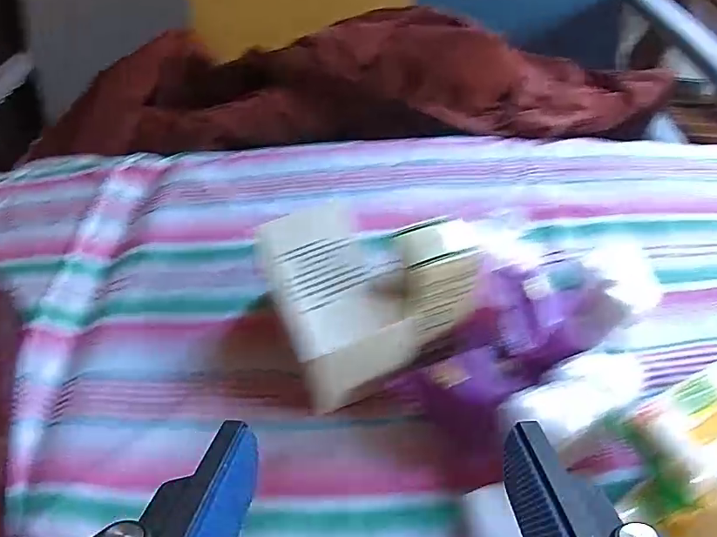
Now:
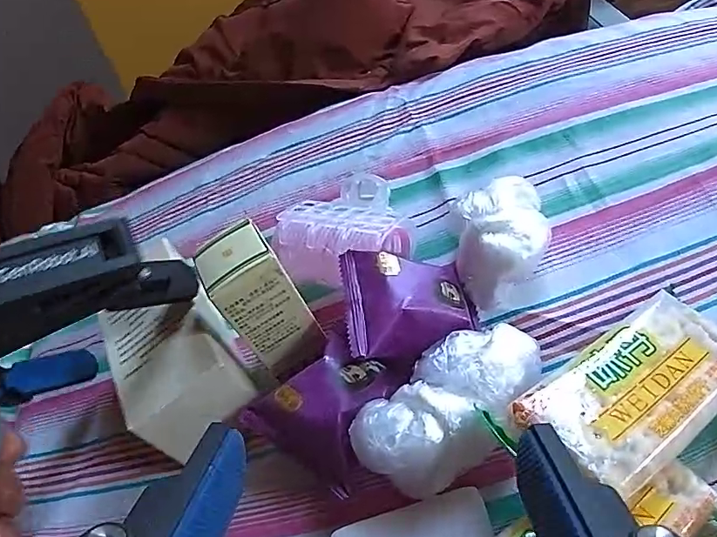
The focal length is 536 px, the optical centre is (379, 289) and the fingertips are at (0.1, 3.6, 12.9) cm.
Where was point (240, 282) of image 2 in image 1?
[446, 267]
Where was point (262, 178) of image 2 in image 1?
[392, 181]
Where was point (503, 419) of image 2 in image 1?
[623, 423]
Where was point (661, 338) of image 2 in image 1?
out of view
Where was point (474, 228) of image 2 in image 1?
[599, 280]
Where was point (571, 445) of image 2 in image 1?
[674, 447]
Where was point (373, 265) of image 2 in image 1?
[518, 285]
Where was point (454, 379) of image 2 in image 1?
[583, 387]
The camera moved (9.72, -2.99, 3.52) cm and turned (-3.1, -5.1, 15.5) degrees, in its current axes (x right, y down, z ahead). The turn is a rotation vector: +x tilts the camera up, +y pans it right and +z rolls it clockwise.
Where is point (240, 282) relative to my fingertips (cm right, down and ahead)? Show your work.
Match in image 1: (446, 267)
Lens distortion: small
Corrected for the turn = (446, 267) rotated by (3.1, 5.1, -15.5) degrees = (482, 214)
Shift in x = 482 - 240 = 242 px
Pixels from centre = 482 - 379 = 103 px
Depth = (focal length × move right - pixels from centre × move ahead) / shift = (536 × 9.72 - 103 × 3.52) / 242 = (5209.92 - 362.56) / 242 = 4847.36 / 242 = 20.0 cm
Right of the camera = (x - centre x) × depth / focal length = (240 - 379) × 20.0 / 536 = -5.2 cm
Down from the camera = (y - centre y) × depth / focal length = (282 - 289) × 20.0 / 536 = -0.3 cm
Offset = (right, down, depth) - fingertips = (-5.2, -0.3, 20.0) - (0.1, 3.6, 12.9) = (-5.3, -3.9, 7.1) cm
If I closed now, would that point be between the fingertips? no
